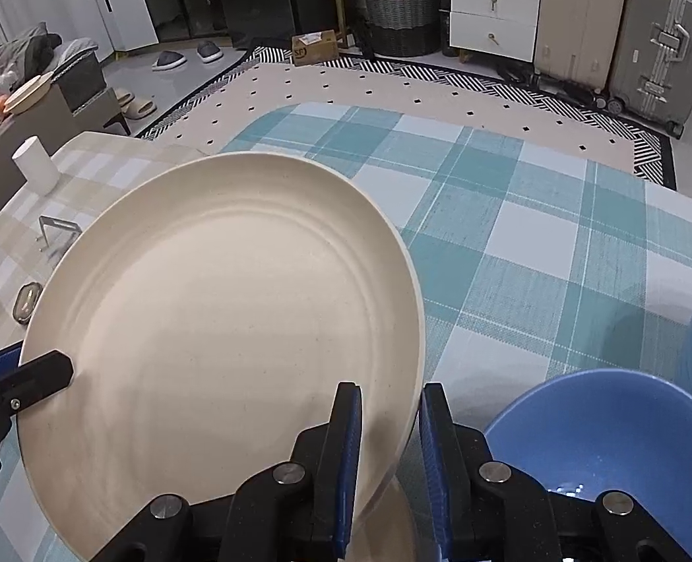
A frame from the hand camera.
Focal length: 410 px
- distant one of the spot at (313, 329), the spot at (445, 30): spot at (445, 30)
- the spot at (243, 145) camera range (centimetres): 52.0
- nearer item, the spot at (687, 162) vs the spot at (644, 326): spot at (644, 326)
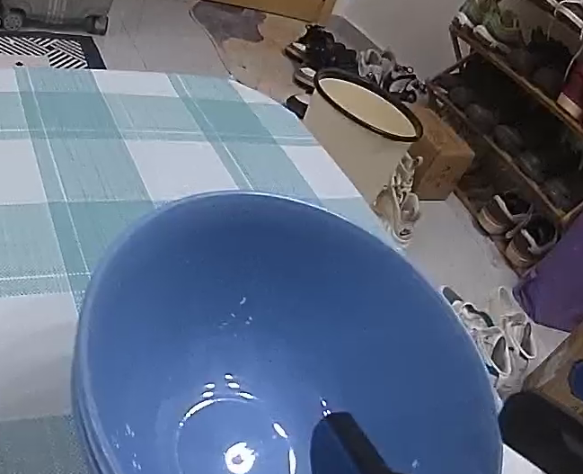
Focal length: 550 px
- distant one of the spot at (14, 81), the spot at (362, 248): spot at (14, 81)
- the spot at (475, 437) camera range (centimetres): 24.8
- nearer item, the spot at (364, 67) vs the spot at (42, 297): spot at (42, 297)
